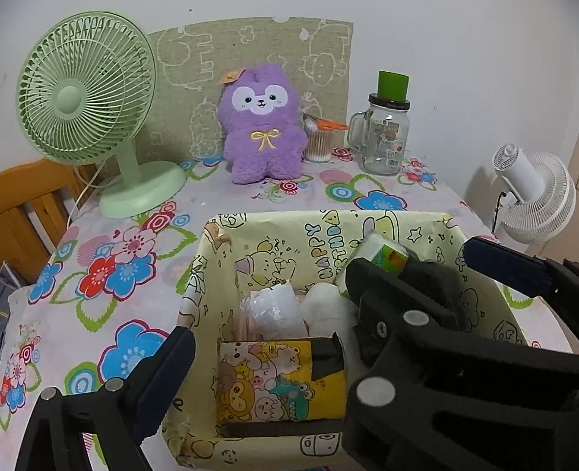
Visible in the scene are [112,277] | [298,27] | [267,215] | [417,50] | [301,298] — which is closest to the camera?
[267,215]

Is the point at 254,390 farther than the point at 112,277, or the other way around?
the point at 112,277

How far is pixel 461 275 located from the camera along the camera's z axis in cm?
16.3

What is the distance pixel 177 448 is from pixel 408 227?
20.2 centimetres

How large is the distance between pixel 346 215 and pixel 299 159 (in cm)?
25.4

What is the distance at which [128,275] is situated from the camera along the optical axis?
0.873 ft

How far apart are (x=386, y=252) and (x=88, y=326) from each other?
0.962ft

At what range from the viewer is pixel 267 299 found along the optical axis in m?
0.17

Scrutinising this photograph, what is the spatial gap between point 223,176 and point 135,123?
7.46 inches

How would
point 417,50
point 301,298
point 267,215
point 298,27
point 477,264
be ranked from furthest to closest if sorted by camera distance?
point 417,50 → point 298,27 → point 301,298 → point 267,215 → point 477,264

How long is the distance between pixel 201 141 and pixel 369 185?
33.3cm

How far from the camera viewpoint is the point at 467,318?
0.15 metres

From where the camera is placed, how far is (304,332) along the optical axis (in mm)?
171

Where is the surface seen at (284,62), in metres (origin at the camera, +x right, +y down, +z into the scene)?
(-0.011, -0.323, 0.421)

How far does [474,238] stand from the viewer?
123 mm

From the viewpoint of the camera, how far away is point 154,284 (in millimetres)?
257

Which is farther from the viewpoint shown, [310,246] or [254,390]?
[310,246]

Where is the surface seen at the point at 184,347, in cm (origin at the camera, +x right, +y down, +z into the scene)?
(-4.2, 4.4, 9.3)

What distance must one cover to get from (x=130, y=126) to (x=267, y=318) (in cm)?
29.3

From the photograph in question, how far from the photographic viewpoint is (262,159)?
393 millimetres

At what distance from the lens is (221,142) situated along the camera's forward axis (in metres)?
0.50

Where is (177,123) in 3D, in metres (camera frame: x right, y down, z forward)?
(-0.219, -0.222, 0.457)

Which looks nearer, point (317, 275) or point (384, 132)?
point (317, 275)
